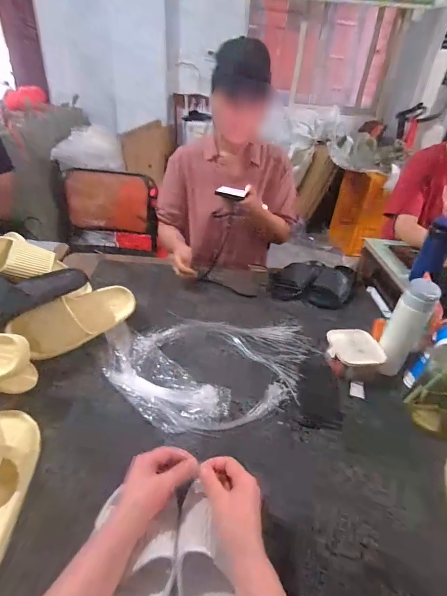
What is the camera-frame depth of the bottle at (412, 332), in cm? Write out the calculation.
Edges: (430, 280), (383, 374)
Actual size across the line of sight ≈ 22.5 cm
Size in pixels = sqrt((430 - 383)^2 + (374 - 280)^2) = 105 px
Focal length ≈ 340 px
Distance = focal length * actual size / size in pixels = 340 * 22.5 / 105 = 72.9 cm
